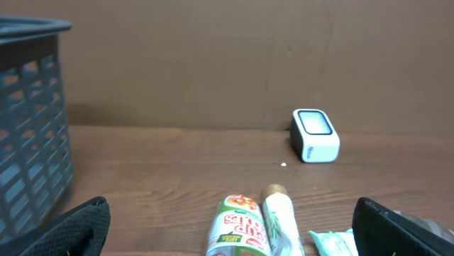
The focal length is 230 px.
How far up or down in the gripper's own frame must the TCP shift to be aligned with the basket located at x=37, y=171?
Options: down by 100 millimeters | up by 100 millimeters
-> down by 100 millimeters
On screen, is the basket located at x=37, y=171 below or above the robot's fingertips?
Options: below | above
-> above
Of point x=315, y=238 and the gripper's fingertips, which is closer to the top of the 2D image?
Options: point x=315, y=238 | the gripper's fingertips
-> the gripper's fingertips
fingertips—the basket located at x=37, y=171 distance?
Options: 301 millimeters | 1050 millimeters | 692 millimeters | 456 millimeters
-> 301 millimeters
